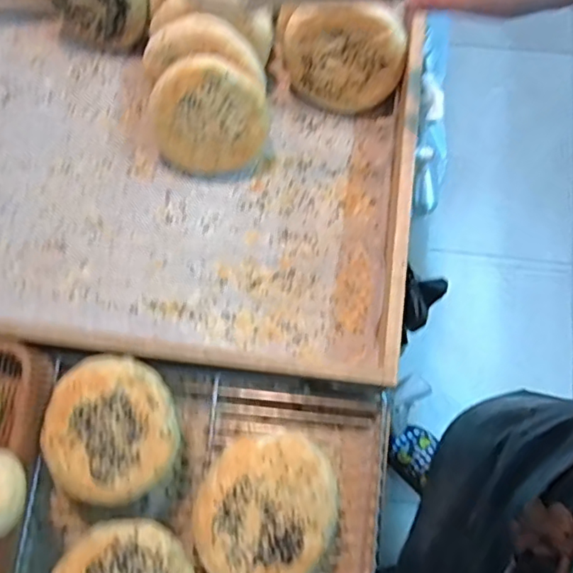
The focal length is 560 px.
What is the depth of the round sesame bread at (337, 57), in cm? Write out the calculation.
Opposite edges: (283, 57), (406, 57)
Physical span ~ 12.3 cm
Apparent span = 406 - 283 = 123 px
Depth = focal length * physical span / apparent span = 560 * 12.3 / 123 = 56.0 cm
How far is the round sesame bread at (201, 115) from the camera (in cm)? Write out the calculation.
Opposite edges: (148, 113), (269, 113)
Physical span ~ 11.8 cm
Apparent span = 269 - 148 = 121 px
Depth = focal length * physical span / apparent span = 560 * 11.8 / 121 = 54.6 cm
